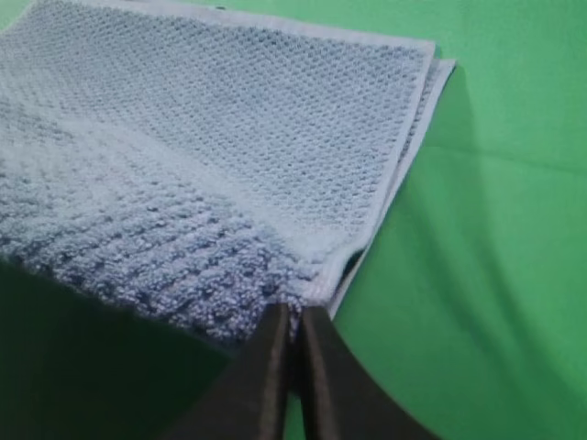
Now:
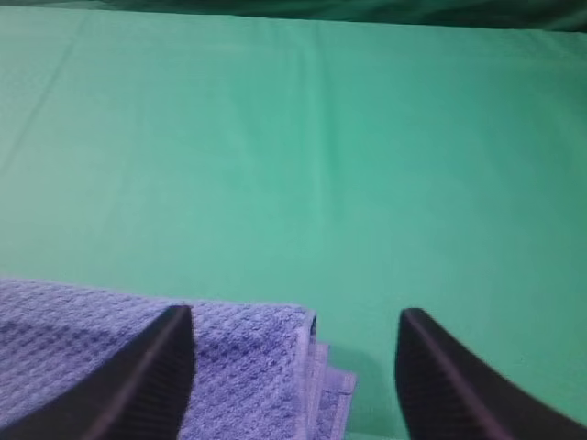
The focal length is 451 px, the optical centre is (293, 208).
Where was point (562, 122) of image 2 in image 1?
out of view
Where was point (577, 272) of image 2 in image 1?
out of view
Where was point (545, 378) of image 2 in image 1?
out of view
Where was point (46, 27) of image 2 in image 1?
out of view
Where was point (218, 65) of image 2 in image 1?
out of view
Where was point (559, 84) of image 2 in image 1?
out of view
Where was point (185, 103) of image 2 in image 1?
out of view
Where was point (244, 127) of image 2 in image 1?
out of view
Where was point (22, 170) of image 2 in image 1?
out of view
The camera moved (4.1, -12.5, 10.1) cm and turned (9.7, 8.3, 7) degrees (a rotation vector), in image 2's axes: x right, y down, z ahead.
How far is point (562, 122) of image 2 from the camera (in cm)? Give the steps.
Match in image 1: out of view, so can't triangulate
Estimated depth ≈ 35.4 cm
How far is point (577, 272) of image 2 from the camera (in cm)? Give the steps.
Match in image 1: out of view, so can't triangulate
Estimated depth ≈ 29.4 cm
